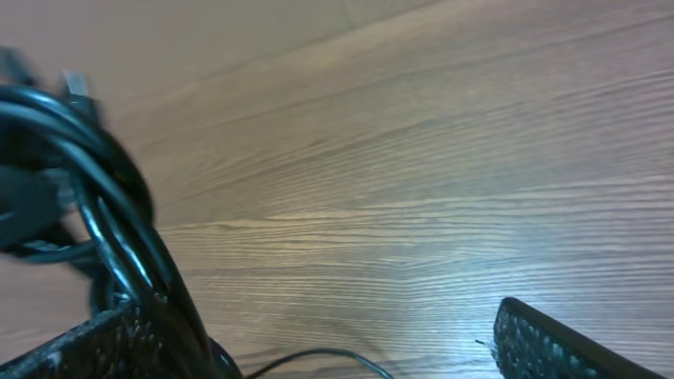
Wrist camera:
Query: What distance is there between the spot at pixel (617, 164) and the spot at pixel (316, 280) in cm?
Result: 33.0 cm.
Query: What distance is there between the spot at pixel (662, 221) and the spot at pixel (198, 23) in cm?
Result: 73.5 cm.
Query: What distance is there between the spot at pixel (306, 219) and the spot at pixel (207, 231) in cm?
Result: 16.6 cm.
